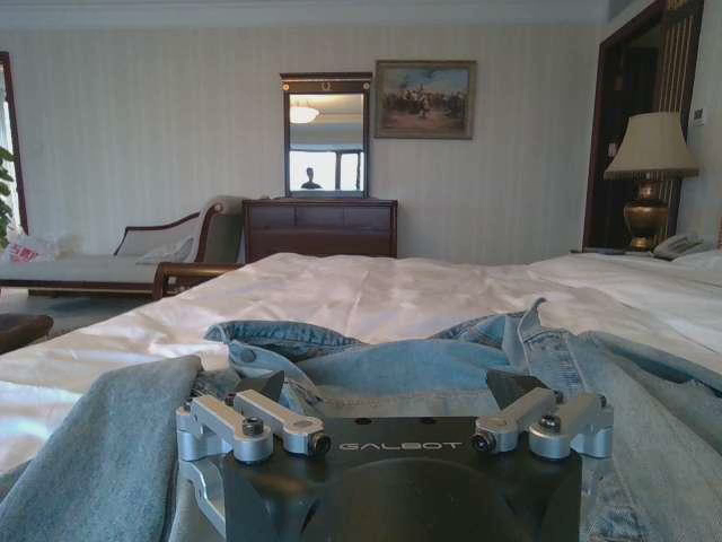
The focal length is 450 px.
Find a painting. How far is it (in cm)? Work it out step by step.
Pixel: (424, 96)
Endpoints: (376, 99), (473, 99)
Size in pixels = 473 - 376 = 97 px
Physical size ~ 78.3 cm
Distance from the camera = focal length * physical size / size in pixels = 450 * 78.3 / 97 = 363.2 cm
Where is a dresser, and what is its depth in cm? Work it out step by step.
Pixel: (307, 226)
Endpoints: (245, 231), (396, 225)
Size in pixels = sqrt((396 - 245)**2 + (231 - 225)**2) = 151 px
Physical size ~ 113.7 cm
Distance from the camera = focal length * physical size / size in pixels = 450 * 113.7 / 151 = 338.8 cm
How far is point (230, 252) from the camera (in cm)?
352.6
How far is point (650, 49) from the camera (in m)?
3.263
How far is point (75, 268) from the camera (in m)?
3.255
